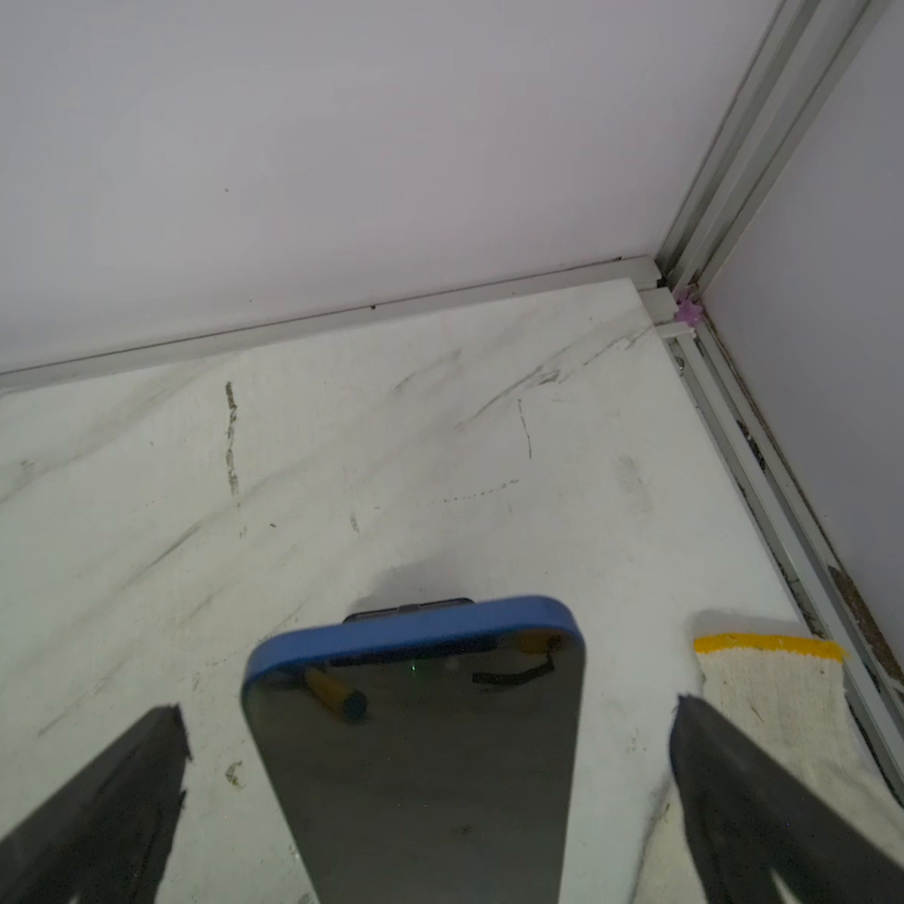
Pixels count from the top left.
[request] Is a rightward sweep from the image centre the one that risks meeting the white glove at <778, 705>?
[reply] yes
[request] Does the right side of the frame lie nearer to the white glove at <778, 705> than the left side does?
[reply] yes
